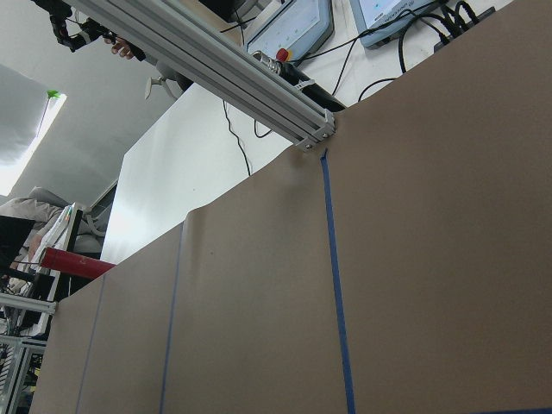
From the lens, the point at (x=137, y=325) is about 84.7 cm away.
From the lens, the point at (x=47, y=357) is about 122.6 cm away.
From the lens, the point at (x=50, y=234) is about 218.6 cm away.
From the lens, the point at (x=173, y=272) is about 80.7 cm away.
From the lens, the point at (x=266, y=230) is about 62.3 cm away.
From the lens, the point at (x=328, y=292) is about 48.9 cm away.
